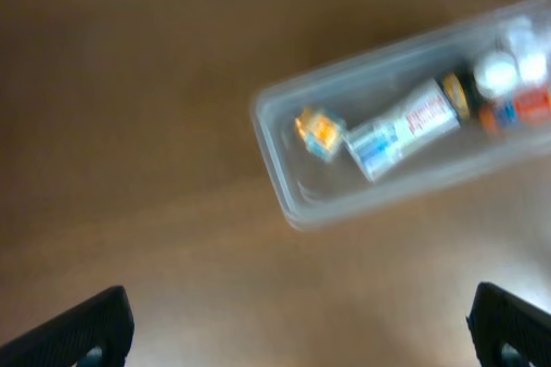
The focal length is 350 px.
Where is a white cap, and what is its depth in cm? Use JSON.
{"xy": [495, 68], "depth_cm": 34.0}
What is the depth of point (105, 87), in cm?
44.3
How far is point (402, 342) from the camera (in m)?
0.425
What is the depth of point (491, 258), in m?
0.428
